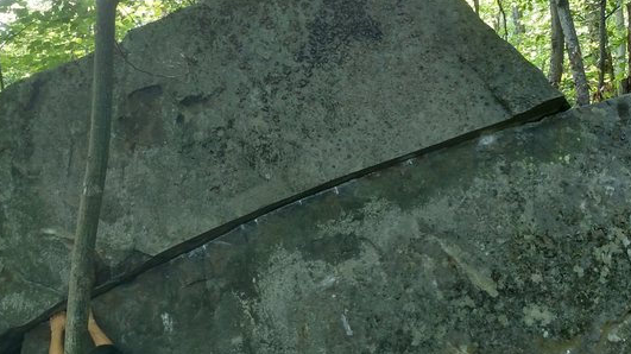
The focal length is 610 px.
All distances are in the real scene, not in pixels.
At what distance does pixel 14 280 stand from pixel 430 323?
8.46 ft

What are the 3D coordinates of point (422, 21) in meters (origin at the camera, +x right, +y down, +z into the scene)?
(0.68, -0.99, 3.93)

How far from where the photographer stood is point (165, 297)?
3.79 meters

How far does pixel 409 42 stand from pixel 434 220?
115 centimetres

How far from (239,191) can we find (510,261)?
66.7 inches

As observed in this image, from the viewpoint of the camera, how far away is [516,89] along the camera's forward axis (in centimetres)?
379

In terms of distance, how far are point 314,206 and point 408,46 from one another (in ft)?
3.86

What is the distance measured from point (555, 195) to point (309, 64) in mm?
1728

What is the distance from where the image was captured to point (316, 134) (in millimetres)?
3822

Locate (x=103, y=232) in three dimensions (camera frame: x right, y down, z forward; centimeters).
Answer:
(-133, 35, 375)

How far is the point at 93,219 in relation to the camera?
285 cm

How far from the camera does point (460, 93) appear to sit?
3809 millimetres

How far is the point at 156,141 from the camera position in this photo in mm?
3889

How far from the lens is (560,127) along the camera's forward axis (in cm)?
386

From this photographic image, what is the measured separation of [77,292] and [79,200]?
1.19 metres

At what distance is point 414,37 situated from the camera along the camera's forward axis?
154 inches

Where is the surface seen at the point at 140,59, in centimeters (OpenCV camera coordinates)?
(-115, -77, 396)

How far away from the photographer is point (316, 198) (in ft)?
12.6
